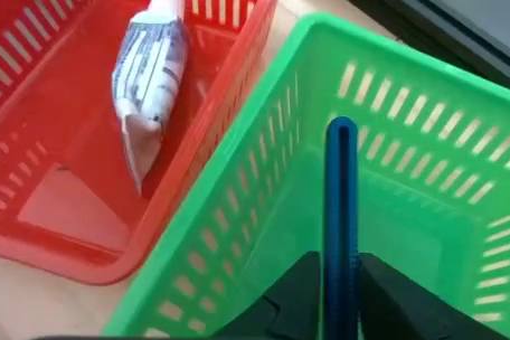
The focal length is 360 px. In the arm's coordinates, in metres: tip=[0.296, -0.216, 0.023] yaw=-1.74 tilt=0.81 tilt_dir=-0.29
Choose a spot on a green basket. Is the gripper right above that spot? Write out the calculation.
Green basket: at (492, 213)
Going straight down, the gripper lands at: (345, 266)
Gap right in the picture ≈ 0.067 m
Gap up in the picture ≈ 0.030 m
Picture right, in the arm's axes = (cos(yaw), sin(yaw)) = (cos(-1.74), sin(-1.74)) = (-0.168, -0.986)
Picture up, in the arm's axes = (-sin(yaw), cos(yaw)) = (0.986, -0.168)
Move = gap right × picture right + gap up × picture up = 0.067 × (-0.168, -0.986) + 0.030 × (0.986, -0.168) = (0.018, -0.071) m
Goal = tip + move = (0.296, -0.216) + (0.018, -0.071) = (0.314, -0.287) m
Distance to move = √(0.018² + (-0.071)²) = 0.073 m
Lined up (within 0.02 m)? 0.073 ≥ 0.02, so no
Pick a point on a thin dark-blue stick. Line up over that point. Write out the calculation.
Thin dark-blue stick: at (340, 191)
Going straight down, the gripper lands at: (345, 266)
Gap right in the picture ≈ -0.003 m
Gap up in the picture ≈ 0.021 m
Picture right, in the arm's axes = (cos(yaw), sin(yaw)) = (cos(-1.74), sin(-1.74)) = (-0.168, -0.986)
Picture up, in the arm's axes = (-sin(yaw), cos(yaw)) = (0.986, -0.168)
Move = gap right × picture right + gap up × picture up = -0.003 × (-0.168, -0.986) + 0.021 × (0.986, -0.168) = (0.021, -0.001) m
Goal = tip + move = (0.296, -0.216) + (0.021, -0.001) = (0.317, -0.217) m
Distance to move = √(0.021² + (-0.001)²) = 0.021 m
Lined up already (within 0.02 m)? 0.021 ≥ 0.02, so no
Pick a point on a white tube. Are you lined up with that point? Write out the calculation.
White tube: at (148, 83)
Going straight down, the gripper lands at: (345, 266)
Gap right in the picture ≈ -0.072 m
Gap up in the picture ≈ 0.072 m
Picture right, in the arm's axes = (cos(yaw), sin(yaw)) = (cos(-1.74), sin(-1.74)) = (-0.168, -0.986)
Picture up, in the arm's axes = (-sin(yaw), cos(yaw)) = (0.986, -0.168)
Move = gap right × picture right + gap up × picture up = -0.072 × (-0.168, -0.986) + 0.072 × (0.986, -0.168) = (0.083, 0.059) m
Goal = tip + move = (0.296, -0.216) + (0.083, 0.059) = (0.379, -0.157) m
Distance to move = √(0.083² + 0.059²) = 0.102 m
Lined up (within 0.02 m)? 0.102 ≥ 0.02, so no
